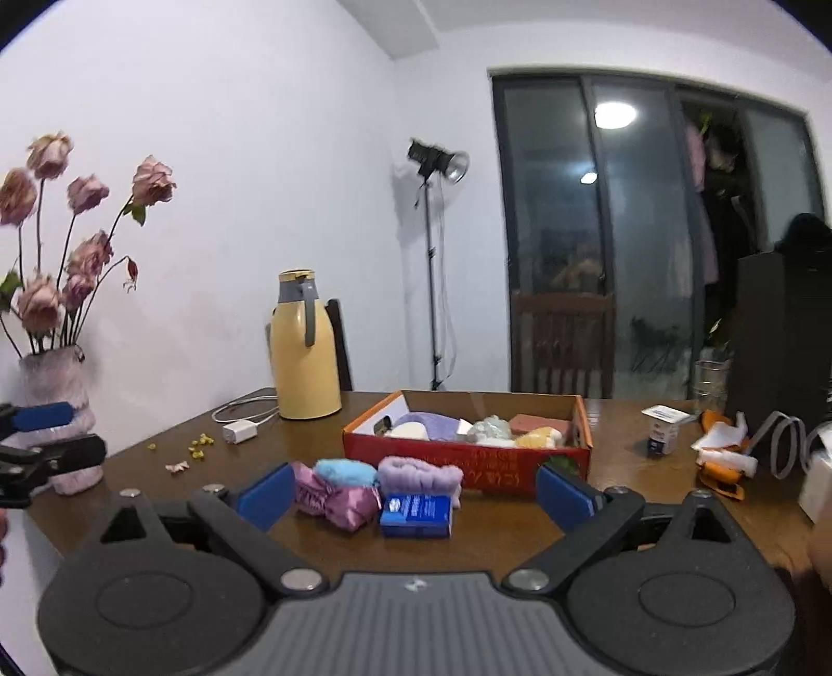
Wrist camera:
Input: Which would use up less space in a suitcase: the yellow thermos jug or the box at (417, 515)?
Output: The box
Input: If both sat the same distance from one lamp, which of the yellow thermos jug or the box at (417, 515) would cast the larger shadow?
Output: The yellow thermos jug
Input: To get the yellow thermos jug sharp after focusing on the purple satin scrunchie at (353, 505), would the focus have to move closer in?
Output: No
